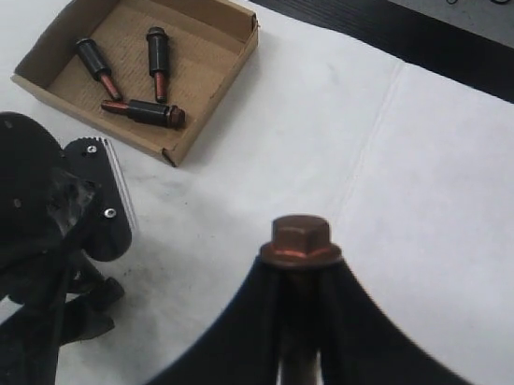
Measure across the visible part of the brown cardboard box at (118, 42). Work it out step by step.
Actual span ≈ 16.5 cm
Opposite edges: (60, 14), (223, 94)
Span in pixels = √((223 - 60)² + (94 - 14)²) = 182 px
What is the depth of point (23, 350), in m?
0.237
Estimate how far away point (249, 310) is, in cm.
8.7
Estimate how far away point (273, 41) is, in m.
0.454
